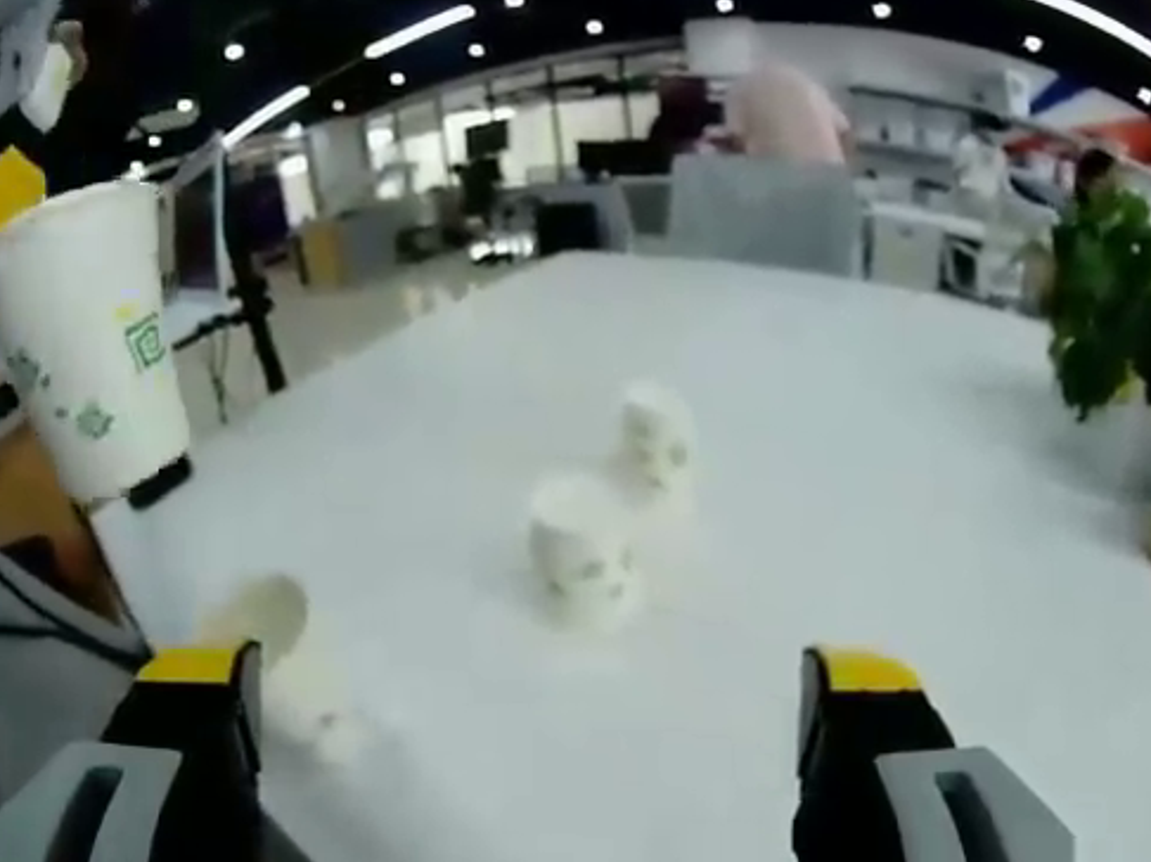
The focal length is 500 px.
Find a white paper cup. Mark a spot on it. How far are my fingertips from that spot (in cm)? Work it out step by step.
Where the fingertips would meet: pixel (566, 634), depth: about 12.8 cm
White paper cup: pixel (581, 534), depth: about 25.4 cm
Forward = object depth - fingertip depth = 25.4 - 12.8 = 12.6 cm
Right of the fingertips: about 1.8 cm
Down from the fingertips: about -0.2 cm
Distance = sqrt(forward^2 + right^2 + down^2) = sqrt(12.6^2 + 1.8^2 + (-0.2)^2) = 12.7 cm
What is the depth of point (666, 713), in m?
0.23
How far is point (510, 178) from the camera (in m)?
5.09
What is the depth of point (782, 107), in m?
1.43
